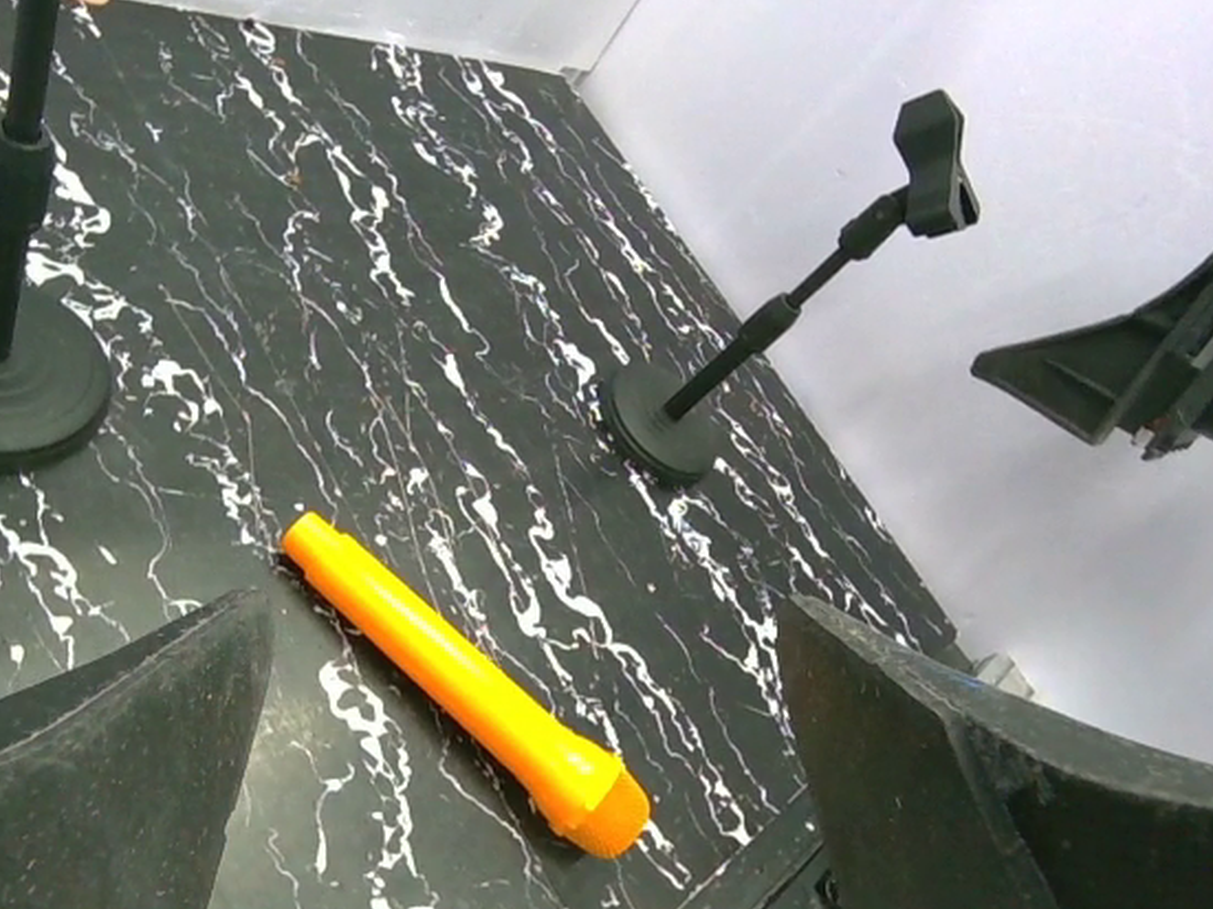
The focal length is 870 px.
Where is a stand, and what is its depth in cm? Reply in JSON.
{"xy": [654, 423], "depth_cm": 66.2}
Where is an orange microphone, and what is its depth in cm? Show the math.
Position in the image: (582, 786)
Opposite edges: (306, 512), (632, 839)
Size in pixels = √((632 - 306)² + (839 - 512)²) = 462 px
Physical size ≈ 23.3 cm
Depth = focal length · physical size / size in pixels = 870 · 23.3 / 462 = 43.9 cm
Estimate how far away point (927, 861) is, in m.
0.09
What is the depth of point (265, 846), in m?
0.37
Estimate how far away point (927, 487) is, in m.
0.79
